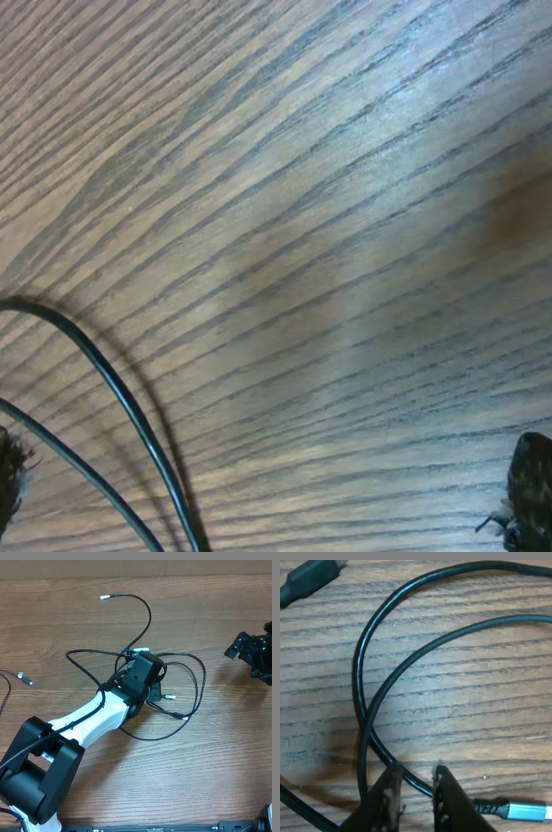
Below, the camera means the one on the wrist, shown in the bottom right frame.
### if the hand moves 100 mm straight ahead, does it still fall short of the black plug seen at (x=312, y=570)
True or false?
False

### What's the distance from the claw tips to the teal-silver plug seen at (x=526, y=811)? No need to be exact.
3 in

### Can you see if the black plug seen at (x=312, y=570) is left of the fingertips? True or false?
True

